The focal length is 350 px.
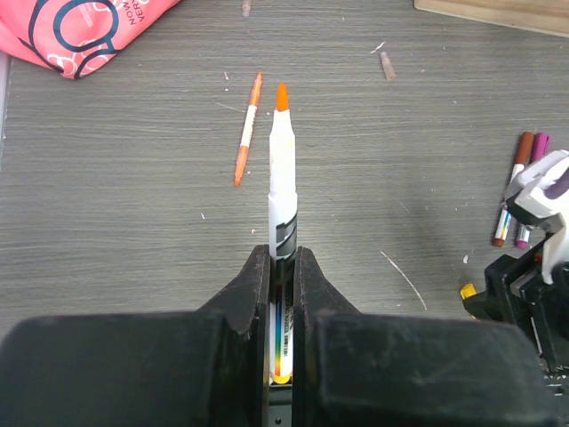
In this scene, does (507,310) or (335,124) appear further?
(335,124)

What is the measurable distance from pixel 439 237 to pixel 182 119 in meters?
0.317

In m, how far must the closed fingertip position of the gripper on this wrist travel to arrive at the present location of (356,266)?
0.245

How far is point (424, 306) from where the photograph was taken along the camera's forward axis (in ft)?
1.233

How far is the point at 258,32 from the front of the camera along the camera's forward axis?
0.413m

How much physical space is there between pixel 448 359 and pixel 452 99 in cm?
45.2

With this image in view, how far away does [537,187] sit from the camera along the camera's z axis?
209 mm

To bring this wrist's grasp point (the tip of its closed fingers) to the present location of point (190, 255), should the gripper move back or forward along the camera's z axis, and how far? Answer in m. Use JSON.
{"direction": "forward", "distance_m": 0.221}

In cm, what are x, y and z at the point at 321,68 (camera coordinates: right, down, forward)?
(4.3, -17.4, 41.1)

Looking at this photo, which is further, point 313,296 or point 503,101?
point 503,101

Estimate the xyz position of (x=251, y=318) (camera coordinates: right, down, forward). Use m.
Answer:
(-0.007, 0.023, 0.076)

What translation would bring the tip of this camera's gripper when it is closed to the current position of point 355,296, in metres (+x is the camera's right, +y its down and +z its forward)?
(0.078, 0.070, 0.224)

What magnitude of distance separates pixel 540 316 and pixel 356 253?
6.99 inches

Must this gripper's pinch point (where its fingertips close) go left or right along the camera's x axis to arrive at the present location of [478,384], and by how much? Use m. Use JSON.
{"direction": "right", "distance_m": 0.020}

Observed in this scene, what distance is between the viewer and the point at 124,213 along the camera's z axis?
1.223ft

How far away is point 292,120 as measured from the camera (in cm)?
39.9

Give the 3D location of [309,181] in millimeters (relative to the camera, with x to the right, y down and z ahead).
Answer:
(28, -37, 389)

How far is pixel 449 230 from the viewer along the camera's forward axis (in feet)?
1.279

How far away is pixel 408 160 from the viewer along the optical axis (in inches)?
15.74

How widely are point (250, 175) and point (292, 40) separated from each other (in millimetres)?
174

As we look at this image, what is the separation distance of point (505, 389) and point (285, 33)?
17.72 inches

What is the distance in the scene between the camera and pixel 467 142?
16.02 inches

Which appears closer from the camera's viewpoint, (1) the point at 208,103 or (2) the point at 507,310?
(2) the point at 507,310

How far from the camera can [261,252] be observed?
137 millimetres

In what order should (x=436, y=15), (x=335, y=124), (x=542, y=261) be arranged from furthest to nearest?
(x=436, y=15) → (x=335, y=124) → (x=542, y=261)

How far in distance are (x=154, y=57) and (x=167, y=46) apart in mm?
20

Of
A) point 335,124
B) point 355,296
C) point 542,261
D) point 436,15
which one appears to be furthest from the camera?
point 436,15
